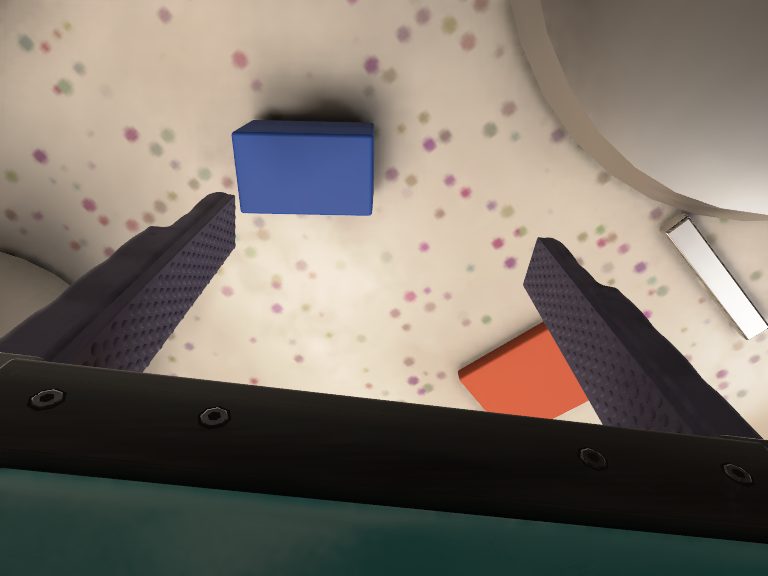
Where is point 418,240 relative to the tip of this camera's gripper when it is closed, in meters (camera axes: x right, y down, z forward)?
(0.023, -0.012, 0.118)

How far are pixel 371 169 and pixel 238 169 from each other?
0.237 feet

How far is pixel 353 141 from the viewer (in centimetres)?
25.2

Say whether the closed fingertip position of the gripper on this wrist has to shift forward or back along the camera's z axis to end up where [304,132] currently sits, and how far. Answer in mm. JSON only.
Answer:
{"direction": "forward", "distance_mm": 45}

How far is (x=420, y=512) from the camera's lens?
0.062 metres

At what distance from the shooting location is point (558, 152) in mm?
298

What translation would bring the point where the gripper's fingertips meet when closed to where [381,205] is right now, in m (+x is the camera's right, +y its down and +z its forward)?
(-0.002, -0.034, 0.107)

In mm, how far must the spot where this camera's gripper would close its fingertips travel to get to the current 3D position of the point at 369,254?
123

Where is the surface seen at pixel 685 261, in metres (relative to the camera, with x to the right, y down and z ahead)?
(0.205, -0.018, 0.323)

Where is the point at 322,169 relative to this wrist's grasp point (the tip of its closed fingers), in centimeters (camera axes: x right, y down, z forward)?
(-3.4, -4.4, 5.1)

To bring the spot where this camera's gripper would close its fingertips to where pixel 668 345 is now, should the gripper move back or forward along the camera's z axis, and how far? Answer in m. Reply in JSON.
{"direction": "back", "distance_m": 0.074}

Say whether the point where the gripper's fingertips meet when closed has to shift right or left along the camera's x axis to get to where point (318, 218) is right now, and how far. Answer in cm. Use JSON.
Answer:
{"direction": "left", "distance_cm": 4.4}

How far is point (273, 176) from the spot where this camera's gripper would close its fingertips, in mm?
91

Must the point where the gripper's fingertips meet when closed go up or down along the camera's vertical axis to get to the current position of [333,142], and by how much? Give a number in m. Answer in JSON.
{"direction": "up", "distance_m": 0.057}

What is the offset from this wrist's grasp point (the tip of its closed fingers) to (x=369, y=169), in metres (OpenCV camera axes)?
(-0.009, -0.044, 0.051)

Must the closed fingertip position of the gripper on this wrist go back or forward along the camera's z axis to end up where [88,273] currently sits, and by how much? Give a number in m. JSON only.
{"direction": "back", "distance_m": 0.084}

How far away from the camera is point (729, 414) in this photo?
0.356 feet

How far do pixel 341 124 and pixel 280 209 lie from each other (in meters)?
0.062

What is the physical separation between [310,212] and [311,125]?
0.167ft

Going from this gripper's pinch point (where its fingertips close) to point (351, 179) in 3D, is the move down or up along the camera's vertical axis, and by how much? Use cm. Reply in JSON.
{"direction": "up", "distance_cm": 3.9}
